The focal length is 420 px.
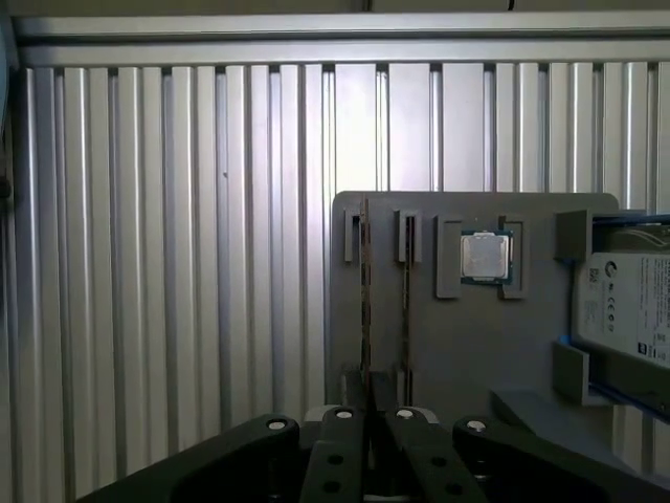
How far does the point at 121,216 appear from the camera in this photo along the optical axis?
0.302m

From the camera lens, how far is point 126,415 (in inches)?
12.00

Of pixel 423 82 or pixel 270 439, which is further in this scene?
pixel 423 82

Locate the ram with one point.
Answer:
[364, 304]

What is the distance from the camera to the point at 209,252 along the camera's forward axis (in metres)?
0.302

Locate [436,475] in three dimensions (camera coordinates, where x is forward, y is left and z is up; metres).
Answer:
(0.084, -0.021, -0.045)

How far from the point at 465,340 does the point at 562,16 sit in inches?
9.58

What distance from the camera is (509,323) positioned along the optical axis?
0.296 metres

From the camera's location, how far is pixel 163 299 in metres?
0.303

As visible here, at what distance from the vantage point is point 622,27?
29.4 cm

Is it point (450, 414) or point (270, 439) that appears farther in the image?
point (450, 414)

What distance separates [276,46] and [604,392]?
319 millimetres

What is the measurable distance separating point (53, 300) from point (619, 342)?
382 millimetres

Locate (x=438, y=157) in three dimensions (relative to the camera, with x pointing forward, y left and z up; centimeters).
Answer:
(29.9, -7.4, 7.1)

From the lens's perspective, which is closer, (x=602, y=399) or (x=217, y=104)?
(x=602, y=399)

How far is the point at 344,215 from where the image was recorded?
11.49 inches

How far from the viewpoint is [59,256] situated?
11.91 inches

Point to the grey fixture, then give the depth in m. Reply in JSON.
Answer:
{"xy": [461, 346], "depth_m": 0.297}

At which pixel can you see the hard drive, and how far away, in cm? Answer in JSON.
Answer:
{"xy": [628, 309], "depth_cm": 23.5}

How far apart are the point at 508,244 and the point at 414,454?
221mm
